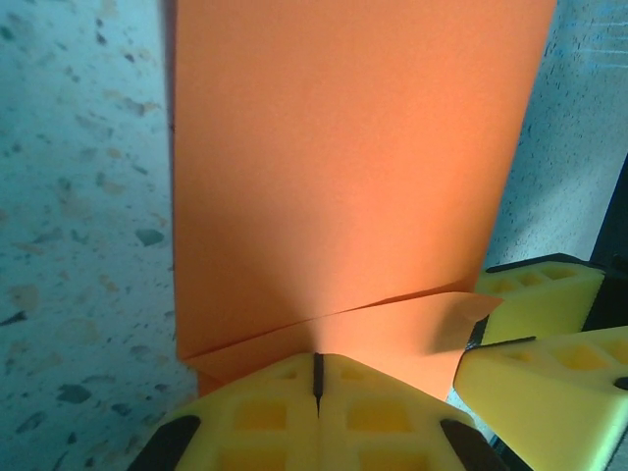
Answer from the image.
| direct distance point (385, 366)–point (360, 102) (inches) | 3.0 |
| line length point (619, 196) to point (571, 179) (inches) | 14.4 |
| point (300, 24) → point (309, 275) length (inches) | 1.9 |
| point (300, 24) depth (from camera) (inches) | 2.5 |
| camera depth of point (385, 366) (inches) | 4.5 |
